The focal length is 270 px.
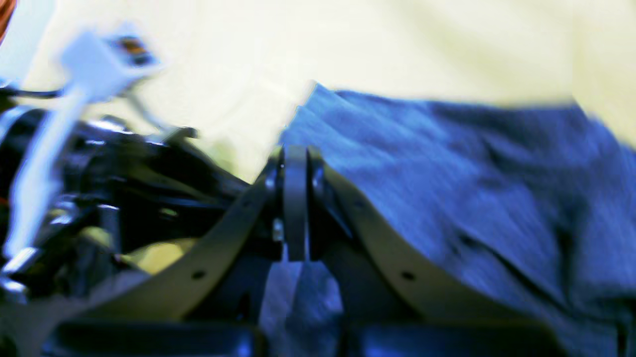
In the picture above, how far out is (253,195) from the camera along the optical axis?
3.62 inches

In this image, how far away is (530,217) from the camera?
148 millimetres

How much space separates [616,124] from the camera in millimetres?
136

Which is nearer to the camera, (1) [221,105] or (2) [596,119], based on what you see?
(2) [596,119]

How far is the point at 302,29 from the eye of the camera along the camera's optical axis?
21.9 cm

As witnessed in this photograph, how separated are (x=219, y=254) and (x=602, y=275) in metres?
0.174

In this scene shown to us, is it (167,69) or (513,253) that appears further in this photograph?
(167,69)

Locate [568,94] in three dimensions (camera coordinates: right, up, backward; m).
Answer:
(0.135, 0.046, -0.145)

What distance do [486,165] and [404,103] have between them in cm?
6.4

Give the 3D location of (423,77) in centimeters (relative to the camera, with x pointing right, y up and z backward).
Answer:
(6.8, 6.7, -17.7)

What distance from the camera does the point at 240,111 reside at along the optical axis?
0.754ft

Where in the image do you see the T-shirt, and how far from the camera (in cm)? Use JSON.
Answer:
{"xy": [472, 188], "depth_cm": 16.1}

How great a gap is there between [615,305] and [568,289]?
18mm

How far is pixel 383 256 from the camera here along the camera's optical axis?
0.066 metres

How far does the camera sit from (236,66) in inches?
9.44

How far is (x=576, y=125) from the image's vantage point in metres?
0.144

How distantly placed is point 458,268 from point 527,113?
0.097 meters
